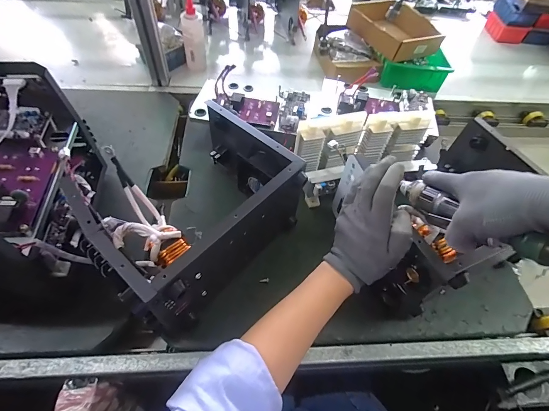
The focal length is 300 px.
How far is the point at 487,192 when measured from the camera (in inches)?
10.85

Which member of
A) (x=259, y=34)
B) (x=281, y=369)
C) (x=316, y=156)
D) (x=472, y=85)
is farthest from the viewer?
(x=472, y=85)

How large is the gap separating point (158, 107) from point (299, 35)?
0.500 metres

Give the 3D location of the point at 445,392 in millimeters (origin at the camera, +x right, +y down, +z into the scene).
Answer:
(579, 636, 1015)

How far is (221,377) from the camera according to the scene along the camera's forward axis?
0.277m

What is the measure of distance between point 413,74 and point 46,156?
0.846 m

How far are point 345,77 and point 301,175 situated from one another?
1.648ft

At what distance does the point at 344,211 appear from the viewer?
398 mm

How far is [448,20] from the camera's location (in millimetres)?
1165

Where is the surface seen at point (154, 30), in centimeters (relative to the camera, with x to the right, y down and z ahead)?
(-26.9, -39.3, 67.0)

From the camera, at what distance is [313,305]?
0.353m

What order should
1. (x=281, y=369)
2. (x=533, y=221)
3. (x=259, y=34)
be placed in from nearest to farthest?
1. (x=533, y=221)
2. (x=281, y=369)
3. (x=259, y=34)

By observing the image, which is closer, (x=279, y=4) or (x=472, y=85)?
(x=279, y=4)

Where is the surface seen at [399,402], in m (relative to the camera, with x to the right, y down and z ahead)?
(0.463, 0.731, 1.105)

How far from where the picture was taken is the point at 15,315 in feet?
1.356

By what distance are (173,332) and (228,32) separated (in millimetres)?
1007

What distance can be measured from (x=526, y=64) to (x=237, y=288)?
1.231m

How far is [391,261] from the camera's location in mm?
354

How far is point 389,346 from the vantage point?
0.431m

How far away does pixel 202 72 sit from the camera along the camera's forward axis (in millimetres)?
820

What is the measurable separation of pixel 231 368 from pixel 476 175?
0.305 m

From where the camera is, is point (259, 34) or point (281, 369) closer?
point (281, 369)

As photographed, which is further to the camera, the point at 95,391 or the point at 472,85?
the point at 472,85
